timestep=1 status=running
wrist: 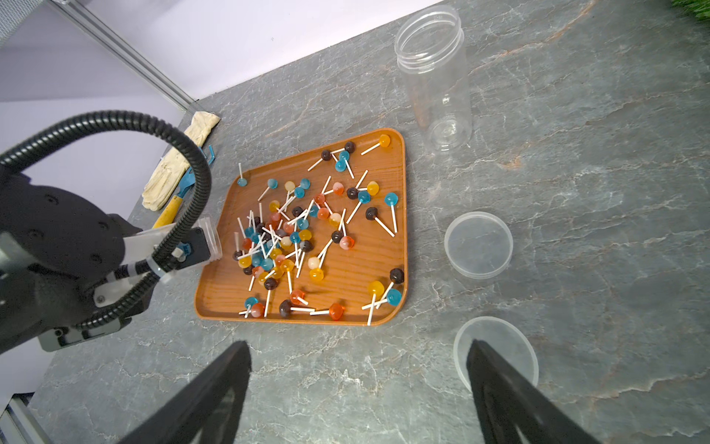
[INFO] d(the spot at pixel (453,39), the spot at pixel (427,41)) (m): 0.02
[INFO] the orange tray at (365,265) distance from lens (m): 0.27
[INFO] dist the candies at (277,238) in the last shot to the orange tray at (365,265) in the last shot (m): 0.13
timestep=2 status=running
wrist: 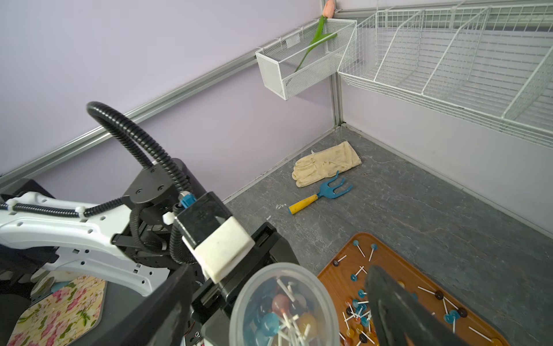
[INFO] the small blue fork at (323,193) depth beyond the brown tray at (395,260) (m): 0.18
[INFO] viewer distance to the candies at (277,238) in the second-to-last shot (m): 0.33
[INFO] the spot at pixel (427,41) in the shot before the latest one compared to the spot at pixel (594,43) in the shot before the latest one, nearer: spot at pixel (427,41) in the shot before the latest one
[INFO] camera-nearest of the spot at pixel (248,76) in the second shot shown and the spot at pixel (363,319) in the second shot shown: spot at pixel (363,319) in the second shot shown
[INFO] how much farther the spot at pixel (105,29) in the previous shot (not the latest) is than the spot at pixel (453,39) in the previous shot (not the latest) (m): 0.41
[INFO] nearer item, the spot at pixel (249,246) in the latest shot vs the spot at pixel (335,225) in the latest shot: spot at pixel (249,246) in the latest shot
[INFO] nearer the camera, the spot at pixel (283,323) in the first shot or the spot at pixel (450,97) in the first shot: spot at pixel (450,97) in the first shot
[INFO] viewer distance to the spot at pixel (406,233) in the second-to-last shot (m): 0.25
